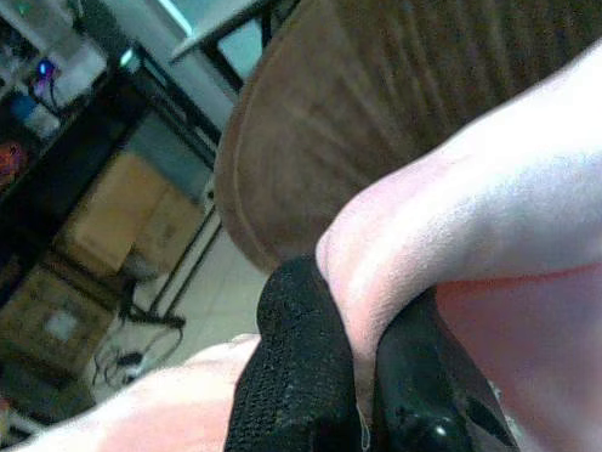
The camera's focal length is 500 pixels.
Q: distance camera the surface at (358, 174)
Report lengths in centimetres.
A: 73.5
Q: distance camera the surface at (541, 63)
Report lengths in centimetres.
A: 54.8
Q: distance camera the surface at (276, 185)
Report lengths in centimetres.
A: 72.3
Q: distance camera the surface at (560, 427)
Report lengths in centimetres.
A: 9.7
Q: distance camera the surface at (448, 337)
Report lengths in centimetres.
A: 6.5
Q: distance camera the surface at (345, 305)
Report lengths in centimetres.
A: 7.0
